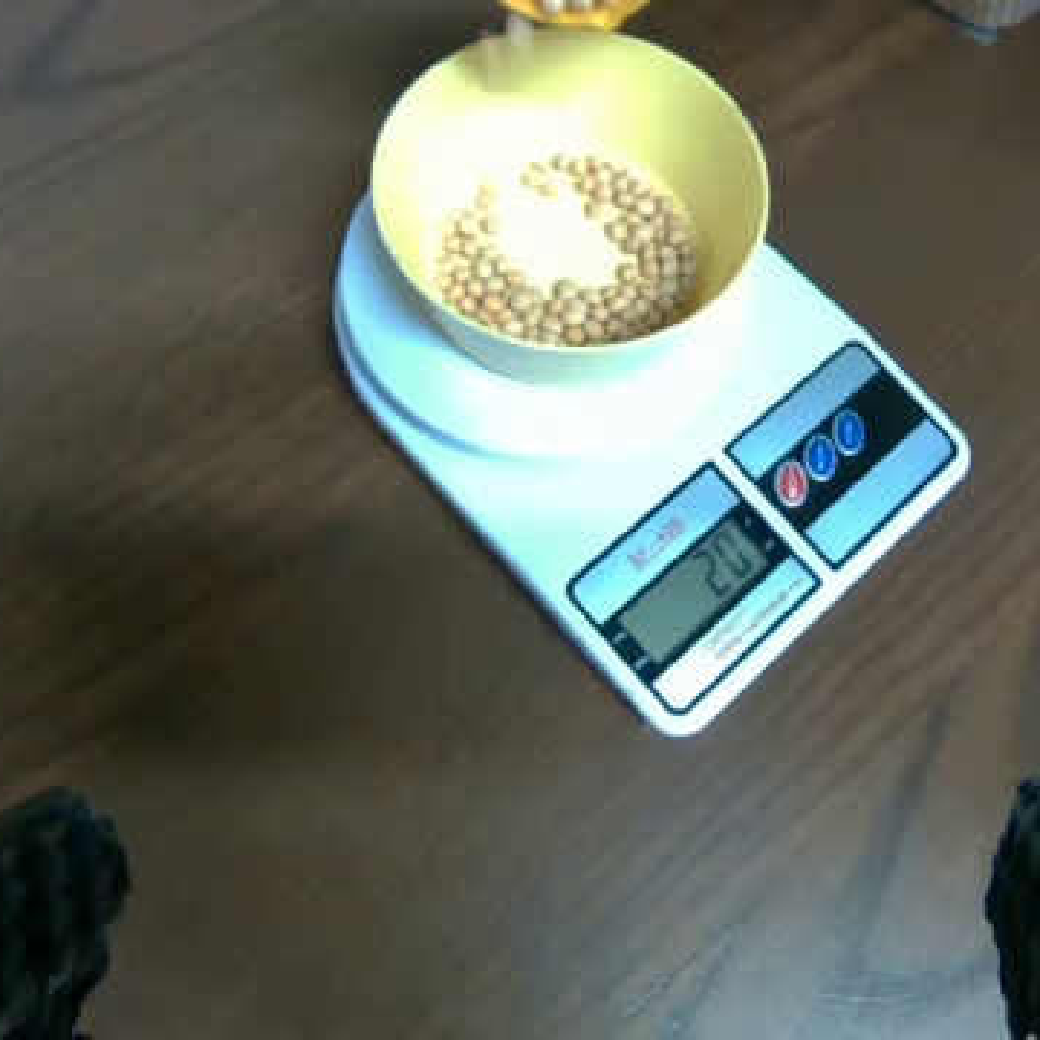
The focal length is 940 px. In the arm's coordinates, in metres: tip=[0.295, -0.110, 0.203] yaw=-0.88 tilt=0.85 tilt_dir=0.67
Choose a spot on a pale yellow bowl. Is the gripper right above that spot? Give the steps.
Pale yellow bowl: pixel (579, 96)
Going straight down, the gripper lands at: (548, 888)
Offset right in the picture ≈ 0.006 m
Offset up in the picture ≈ 0.246 m
Picture right, in the arm's axes = (cos(yaw), sin(yaw)) = (cos(-0.88), sin(-0.88)) = (0.637, -0.771)
Picture up, in the arm's axes = (-sin(yaw), cos(yaw)) = (0.771, 0.637)
Move = offset right × picture right + offset up × picture up = 0.006 × (0.637, -0.771) + 0.246 × (0.771, 0.637) = (0.193, 0.152) m
New position = tip + move = (0.295, -0.110) + (0.193, 0.152) = (0.488, 0.042) m
Distance to move = √(0.193² + 0.152²) = 0.246 m
Lined up (within 0.02 m)? 0.246 ≥ 0.02, so no
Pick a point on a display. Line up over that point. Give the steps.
Display: pixel (715, 573)
Going straight down, the gripper lands at: (548, 888)
Offset right in the picture ≈ 0.053 m
Offset up in the picture ≈ 0.095 m
Picture right, in the arm's axes = (cos(yaw), sin(yaw)) = (cos(-0.88), sin(-0.88)) = (0.637, -0.771)
Picture up, in the arm's axes = (-sin(yaw), cos(yaw)) = (0.771, 0.637)
Move = offset right × picture right + offset up × picture up = 0.053 × (0.637, -0.771) + 0.095 × (0.771, 0.637) = (0.107, 0.020) m
New position = tip + move = (0.295, -0.110) + (0.107, 0.020) = (0.402, -0.090) m
Distance to move = √(0.107² + 0.020²) = 0.109 m
Lined up before moving (within 0.02 m)? 0.109 ≥ 0.02, so no
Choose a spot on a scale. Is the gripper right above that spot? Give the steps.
Scale: pixel (689, 495)
Going straight down, the gripper lands at: (548, 888)
Offset right in the picture ≈ 0.045 m
Offset up in the picture ≈ 0.121 m
Picture right, in the arm's axes = (cos(yaw), sin(yaw)) = (cos(-0.88), sin(-0.88)) = (0.637, -0.771)
Picture up, in the arm's axes = (-sin(yaw), cos(yaw)) = (0.771, 0.637)
Move = offset right × picture right + offset up × picture up = 0.045 × (0.637, -0.771) + 0.121 × (0.771, 0.637) = (0.122, 0.042) m
New position = tip + move = (0.295, -0.110) + (0.122, 0.042) = (0.417, -0.068) m
Distance to move = √(0.122² + 0.042²) = 0.129 m
Lined up (within 0.02 m)? 0.129 ≥ 0.02, so no
